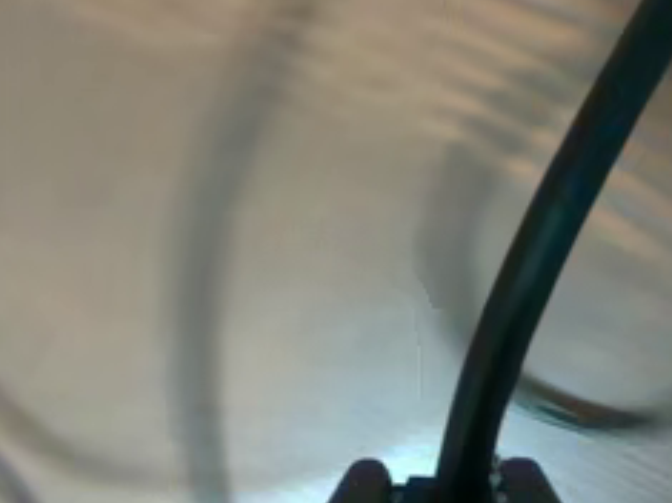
the point at (x=178, y=58) camera depth ... 30.9 centimetres
the point at (x=336, y=372) depth (from camera) ... 29.3 centimetres
the point at (x=178, y=58) / the point at (x=52, y=210) distance ... 6.5 centimetres
the point at (x=150, y=61) camera range ... 31.2 centimetres
camera range to the point at (x=87, y=167) ... 31.6 centimetres
the point at (x=570, y=458) distance from viewpoint ... 27.3 centimetres
range to the point at (x=599, y=301) ... 27.2 centimetres
